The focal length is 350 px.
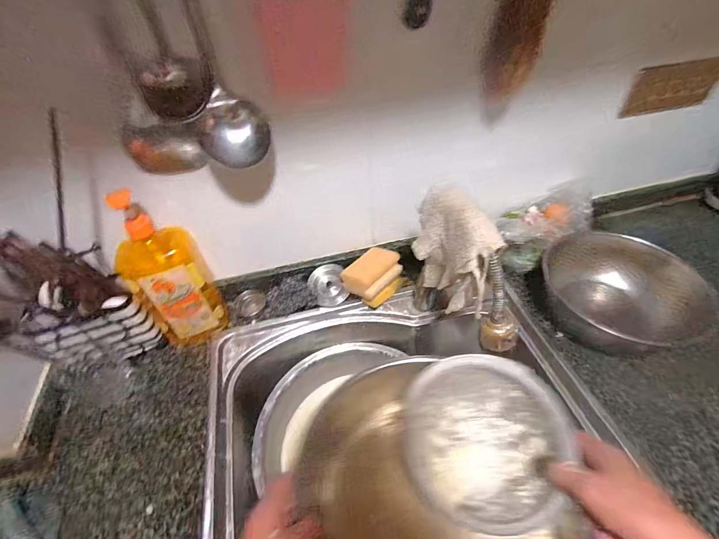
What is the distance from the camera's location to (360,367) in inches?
26.61

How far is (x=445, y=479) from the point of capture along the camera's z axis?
0.380 meters

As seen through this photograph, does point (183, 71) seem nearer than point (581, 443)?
No

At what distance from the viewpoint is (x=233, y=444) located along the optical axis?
0.518 meters

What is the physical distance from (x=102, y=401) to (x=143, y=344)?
0.097 meters

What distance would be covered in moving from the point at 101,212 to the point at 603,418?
801mm

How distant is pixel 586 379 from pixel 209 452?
571mm

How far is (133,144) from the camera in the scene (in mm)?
453

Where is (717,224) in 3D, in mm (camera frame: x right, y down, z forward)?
(836, -106, 807)

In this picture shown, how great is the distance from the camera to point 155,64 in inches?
15.27

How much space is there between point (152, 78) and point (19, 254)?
332 mm

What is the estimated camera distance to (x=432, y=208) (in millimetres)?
447

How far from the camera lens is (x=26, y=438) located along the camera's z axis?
0.484 m

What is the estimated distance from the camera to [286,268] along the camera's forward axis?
2.213ft

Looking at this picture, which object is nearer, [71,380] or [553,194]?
[71,380]

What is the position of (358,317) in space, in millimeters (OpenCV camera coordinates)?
(-3, 93, 665)

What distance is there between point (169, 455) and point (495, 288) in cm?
50.4

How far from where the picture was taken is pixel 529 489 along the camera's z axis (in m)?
0.355

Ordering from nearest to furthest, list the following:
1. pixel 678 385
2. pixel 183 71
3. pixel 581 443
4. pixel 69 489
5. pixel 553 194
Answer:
pixel 581 443 → pixel 183 71 → pixel 69 489 → pixel 678 385 → pixel 553 194

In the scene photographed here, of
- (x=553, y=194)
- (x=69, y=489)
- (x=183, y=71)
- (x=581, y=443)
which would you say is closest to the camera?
(x=581, y=443)

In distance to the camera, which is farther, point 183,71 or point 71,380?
point 71,380

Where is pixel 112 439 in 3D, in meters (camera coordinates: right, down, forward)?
(-0.366, 0.251, 0.511)

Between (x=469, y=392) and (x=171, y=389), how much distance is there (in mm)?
461
